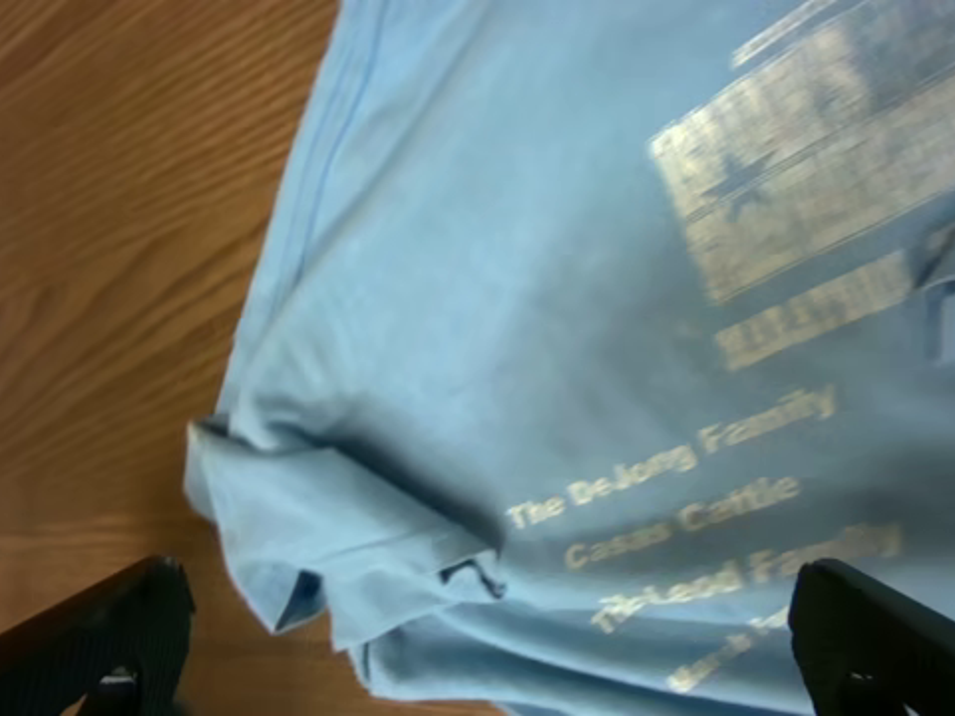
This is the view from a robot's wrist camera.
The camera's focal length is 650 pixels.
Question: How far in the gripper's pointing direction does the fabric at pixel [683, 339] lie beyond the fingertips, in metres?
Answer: The fabric at pixel [683, 339]: 0.104 metres.

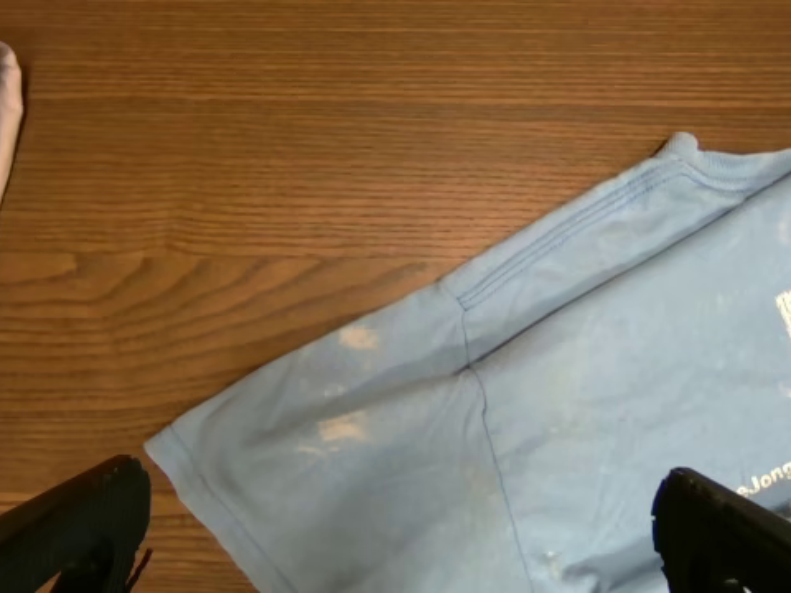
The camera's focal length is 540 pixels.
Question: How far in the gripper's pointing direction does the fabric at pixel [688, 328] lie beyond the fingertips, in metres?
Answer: The fabric at pixel [688, 328]: 0.183 metres.

